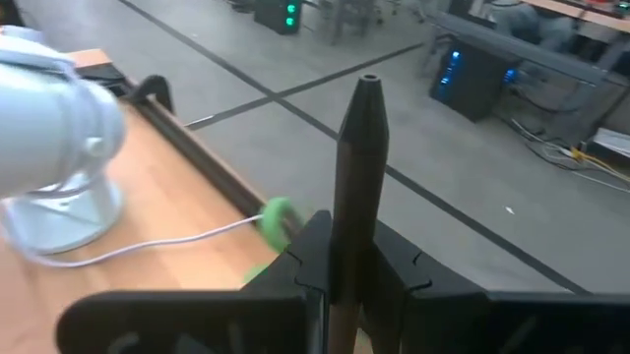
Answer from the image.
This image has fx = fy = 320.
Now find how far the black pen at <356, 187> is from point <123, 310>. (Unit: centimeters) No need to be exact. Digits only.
5
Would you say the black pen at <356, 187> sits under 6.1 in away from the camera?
yes
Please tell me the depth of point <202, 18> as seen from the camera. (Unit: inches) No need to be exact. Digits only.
121
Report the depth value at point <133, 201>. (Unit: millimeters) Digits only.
366
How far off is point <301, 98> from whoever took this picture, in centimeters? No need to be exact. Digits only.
223
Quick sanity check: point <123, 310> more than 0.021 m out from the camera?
yes
